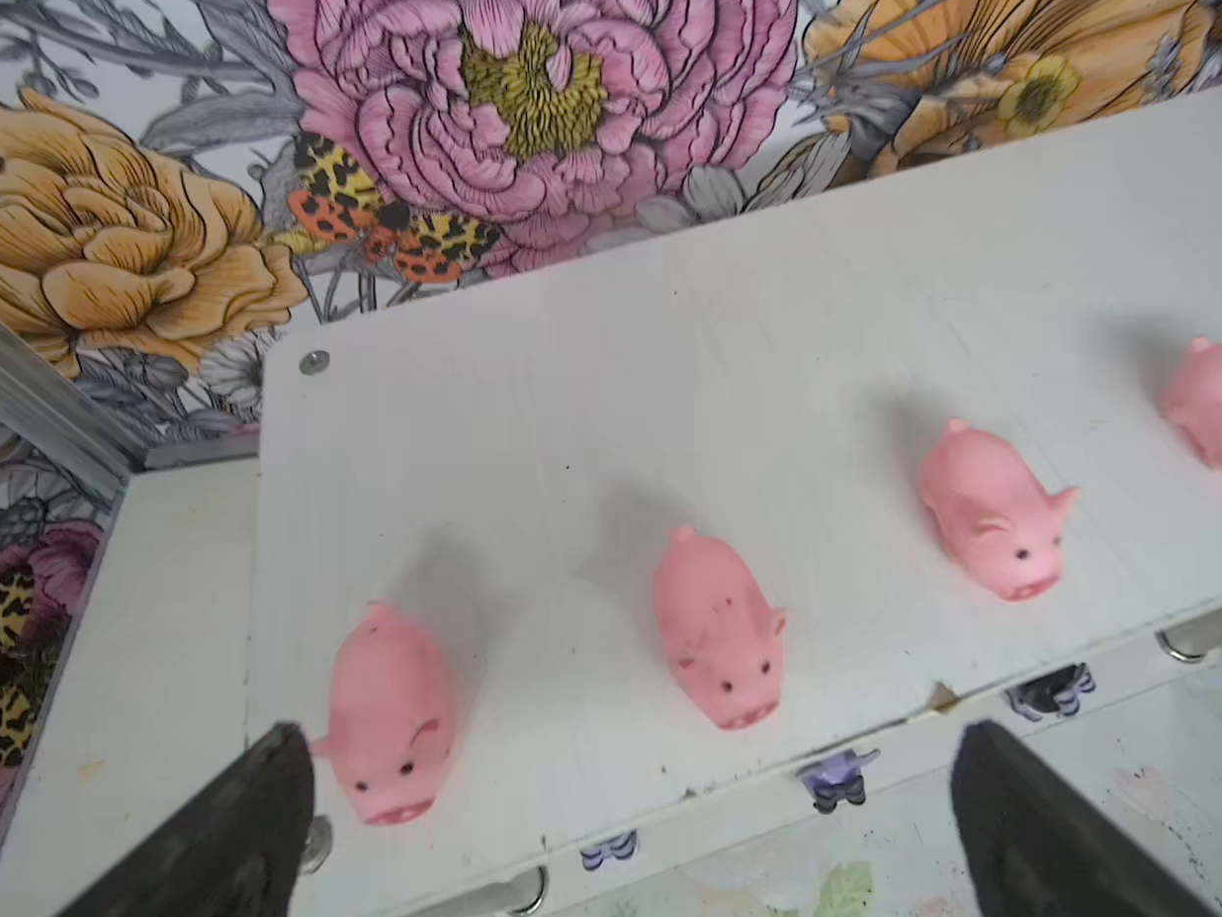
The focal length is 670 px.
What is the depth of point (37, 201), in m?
0.476
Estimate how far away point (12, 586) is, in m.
0.570
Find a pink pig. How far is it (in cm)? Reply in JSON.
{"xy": [982, 493], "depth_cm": 19.3}
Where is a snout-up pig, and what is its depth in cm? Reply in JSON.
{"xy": [389, 702], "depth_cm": 16.8}
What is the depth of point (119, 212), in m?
0.489
